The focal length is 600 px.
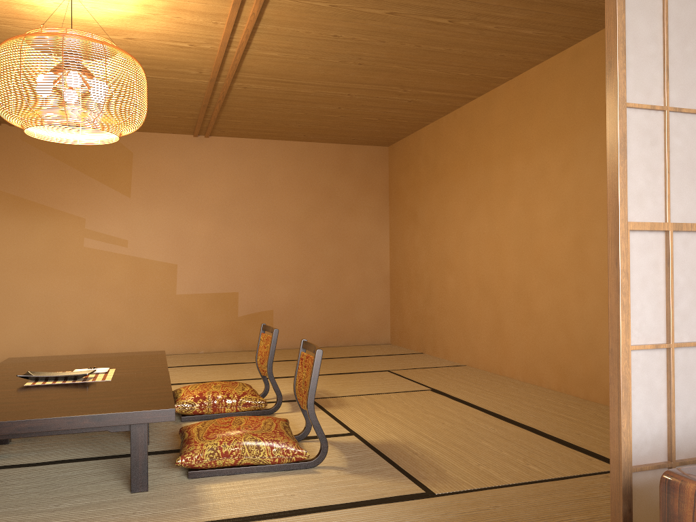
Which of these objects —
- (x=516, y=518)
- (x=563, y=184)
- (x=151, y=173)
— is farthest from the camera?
(x=151, y=173)

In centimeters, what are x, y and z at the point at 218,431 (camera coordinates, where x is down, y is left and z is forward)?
(74, 60, 282)

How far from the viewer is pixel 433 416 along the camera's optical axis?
12.3 feet

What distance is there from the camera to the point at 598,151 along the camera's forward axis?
13.3 ft

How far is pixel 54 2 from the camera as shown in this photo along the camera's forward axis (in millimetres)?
3533

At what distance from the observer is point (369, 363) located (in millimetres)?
5956

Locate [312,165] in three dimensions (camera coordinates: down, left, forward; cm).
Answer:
(-131, 43, 734)

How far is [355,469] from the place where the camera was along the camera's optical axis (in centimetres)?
274

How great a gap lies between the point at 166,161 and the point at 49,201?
4.27 ft

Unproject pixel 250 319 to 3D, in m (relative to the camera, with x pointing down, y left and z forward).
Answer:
(0.54, 1.15, 7.09)

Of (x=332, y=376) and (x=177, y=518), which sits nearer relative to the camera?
(x=177, y=518)

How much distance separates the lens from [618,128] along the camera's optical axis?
1.44 meters

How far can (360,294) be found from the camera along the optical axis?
7517 mm

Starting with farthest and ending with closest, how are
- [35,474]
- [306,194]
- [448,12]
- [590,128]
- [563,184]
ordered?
1. [306,194]
2. [563,184]
3. [590,128]
4. [448,12]
5. [35,474]

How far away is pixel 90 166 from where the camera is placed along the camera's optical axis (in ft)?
21.5

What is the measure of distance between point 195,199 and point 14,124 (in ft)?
11.8

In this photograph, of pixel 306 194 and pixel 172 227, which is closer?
pixel 172 227

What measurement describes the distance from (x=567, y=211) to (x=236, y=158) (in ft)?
13.3

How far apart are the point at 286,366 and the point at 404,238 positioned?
7.39 feet

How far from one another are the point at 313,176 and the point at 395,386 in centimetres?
341

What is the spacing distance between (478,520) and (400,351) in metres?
4.76

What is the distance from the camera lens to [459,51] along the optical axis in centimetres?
438

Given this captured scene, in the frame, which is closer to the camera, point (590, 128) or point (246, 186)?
point (590, 128)
